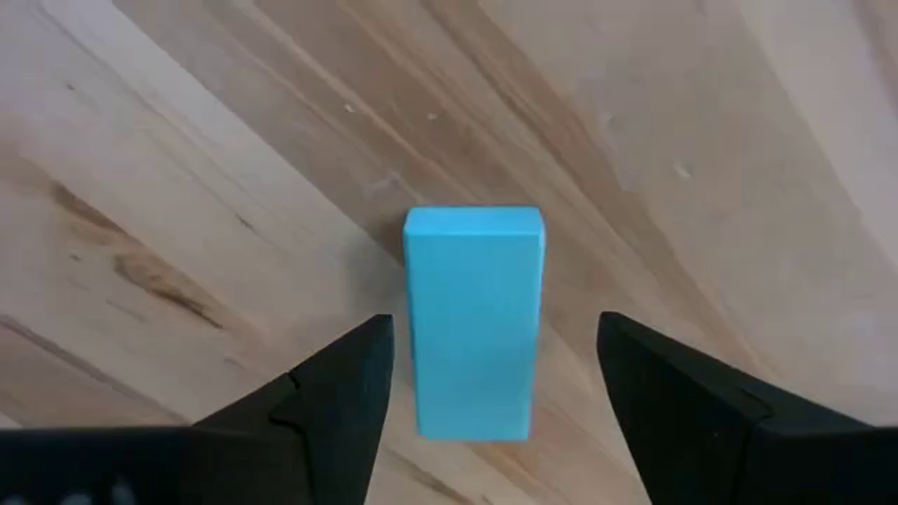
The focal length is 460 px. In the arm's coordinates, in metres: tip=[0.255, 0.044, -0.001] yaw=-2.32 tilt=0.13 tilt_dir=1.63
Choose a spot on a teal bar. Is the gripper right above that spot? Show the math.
Teal bar: pixel (472, 321)
Spot straight below the gripper: (501, 331)
Error right in the image ≈ -0.007 m
Error up in the image ≈ 0.006 m
Image right, in the arm's axes = (cos(yaw), sin(yaw)) = (cos(-2.32), sin(-2.32)) = (-0.681, -0.732)
Image up, in the arm's axes = (-sin(yaw), cos(yaw)) = (0.732, -0.681)
Move = error right × image right + error up × image up = -0.007 × (-0.681, -0.732) + 0.006 × (0.732, -0.681) = (0.009, 0.001) m
New position = tip + move = (0.255, 0.044) + (0.009, 0.001) = (0.264, 0.045) m
Length of the move = √(0.009² + 0.001²) = 0.009 m
Lined up (within 0.02 m)? 0.009 < 0.02, so yes
